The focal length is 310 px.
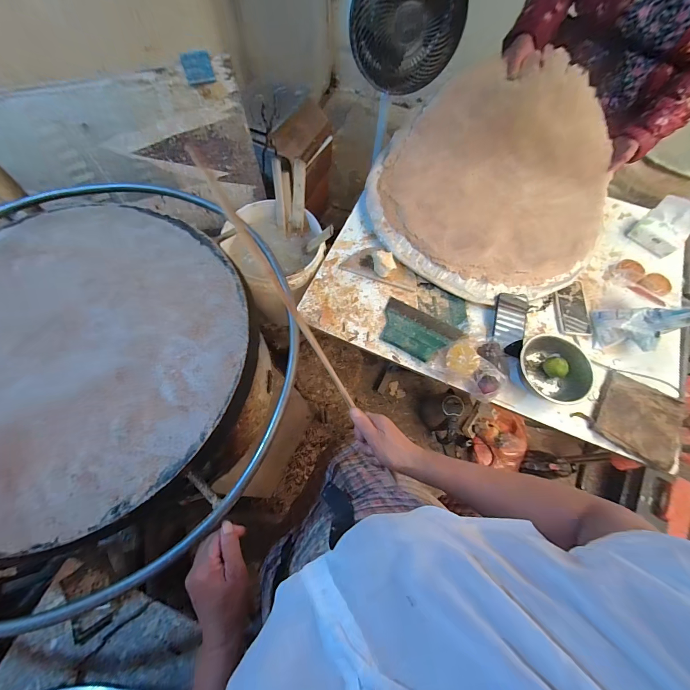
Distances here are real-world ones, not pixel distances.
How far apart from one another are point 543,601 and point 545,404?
64.5 cm

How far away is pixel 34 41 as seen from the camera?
715mm

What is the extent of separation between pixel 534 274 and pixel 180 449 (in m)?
0.916

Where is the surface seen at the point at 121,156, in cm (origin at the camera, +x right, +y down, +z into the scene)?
(-59.4, -50.2, 81.9)

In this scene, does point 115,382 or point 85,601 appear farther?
point 115,382

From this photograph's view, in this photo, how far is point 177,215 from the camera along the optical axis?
992mm

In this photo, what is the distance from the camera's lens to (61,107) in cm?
69.2

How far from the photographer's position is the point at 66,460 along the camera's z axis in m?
0.481

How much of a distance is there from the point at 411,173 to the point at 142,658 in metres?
1.261

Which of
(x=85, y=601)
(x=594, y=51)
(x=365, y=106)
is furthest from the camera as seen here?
(x=365, y=106)

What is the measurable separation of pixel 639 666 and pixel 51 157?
124.3 cm

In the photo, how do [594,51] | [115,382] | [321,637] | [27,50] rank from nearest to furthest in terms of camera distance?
1. [321,637]
2. [115,382]
3. [27,50]
4. [594,51]

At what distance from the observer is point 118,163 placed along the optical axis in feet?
2.720

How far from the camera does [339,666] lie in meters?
0.202

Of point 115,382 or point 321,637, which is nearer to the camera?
point 321,637

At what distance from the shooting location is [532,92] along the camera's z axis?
2.611 ft

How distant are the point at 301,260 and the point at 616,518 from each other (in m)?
0.845

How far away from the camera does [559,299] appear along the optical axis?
830 mm

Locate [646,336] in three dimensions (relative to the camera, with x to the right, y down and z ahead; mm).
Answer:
(726, -20, 742)

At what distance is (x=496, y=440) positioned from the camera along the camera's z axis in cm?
126.8

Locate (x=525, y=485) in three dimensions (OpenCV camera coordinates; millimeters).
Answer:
(210, 164, 359)

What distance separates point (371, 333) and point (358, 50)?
0.731 metres

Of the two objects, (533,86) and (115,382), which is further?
(533,86)
